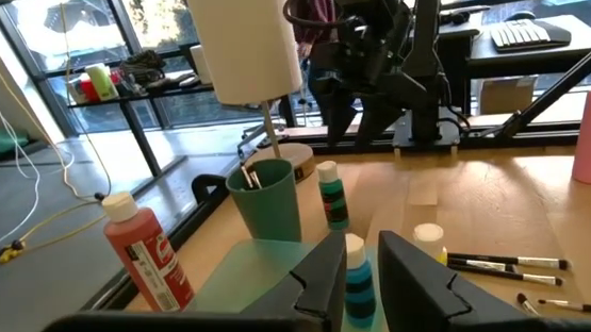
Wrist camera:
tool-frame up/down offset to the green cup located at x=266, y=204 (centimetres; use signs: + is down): 10.5
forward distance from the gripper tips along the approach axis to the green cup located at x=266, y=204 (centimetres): 27.9
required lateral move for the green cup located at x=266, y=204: left
